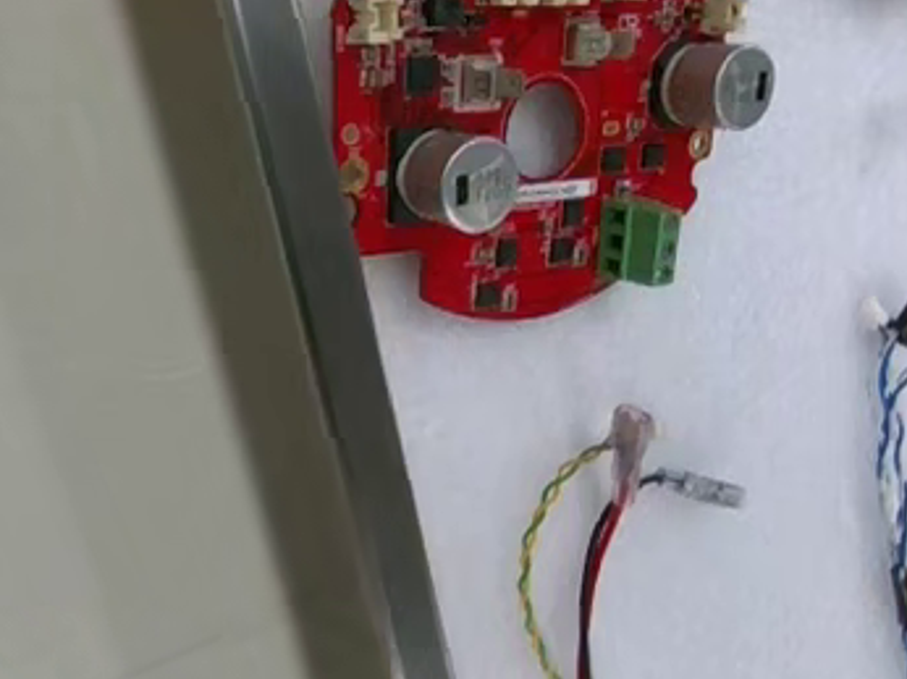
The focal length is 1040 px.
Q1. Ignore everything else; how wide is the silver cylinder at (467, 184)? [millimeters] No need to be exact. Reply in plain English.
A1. The silver cylinder at (467, 184) measures 15 millimetres across.

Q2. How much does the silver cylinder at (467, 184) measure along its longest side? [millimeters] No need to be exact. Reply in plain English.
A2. The longest visible dimension of the silver cylinder at (467, 184) is 22 millimetres.

